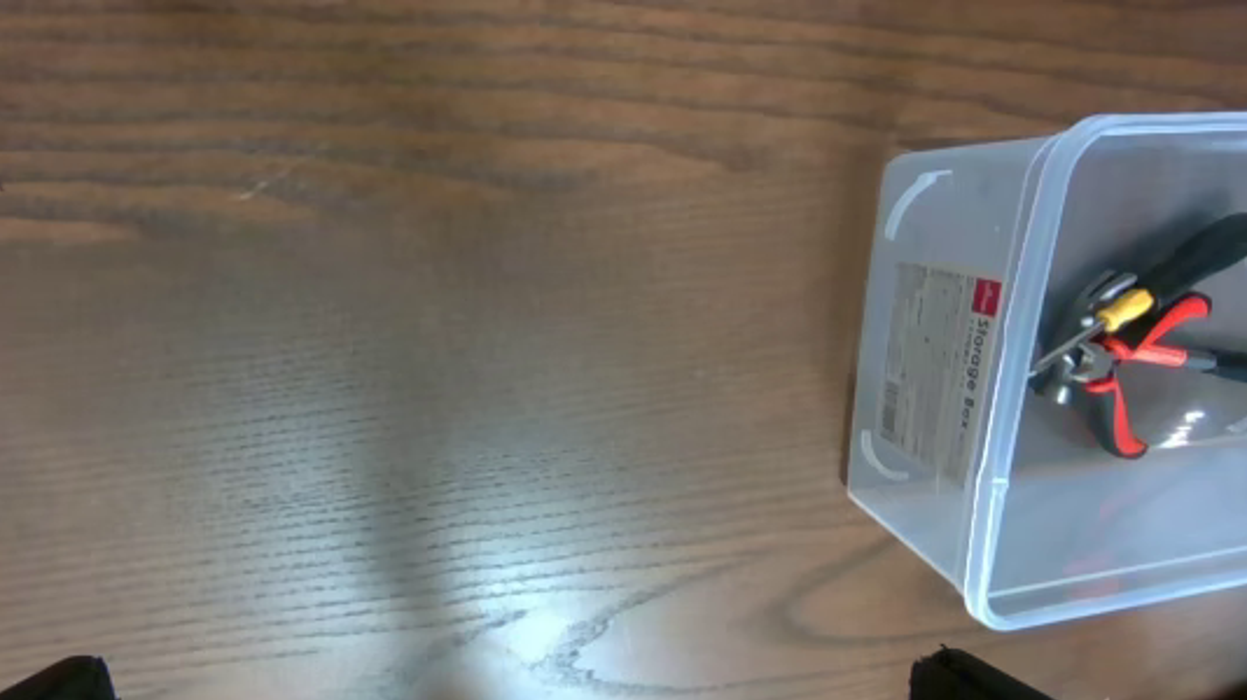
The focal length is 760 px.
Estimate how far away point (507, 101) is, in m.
0.279
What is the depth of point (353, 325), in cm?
29.0
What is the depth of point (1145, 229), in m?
0.366
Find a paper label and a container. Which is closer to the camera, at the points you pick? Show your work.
Paper label: pixel (946, 306), depth ≈ 28.6 cm
Container: pixel (1066, 533), depth ≈ 42.0 cm
Depths: 28.6 < 42.0
Closer to the camera: paper label
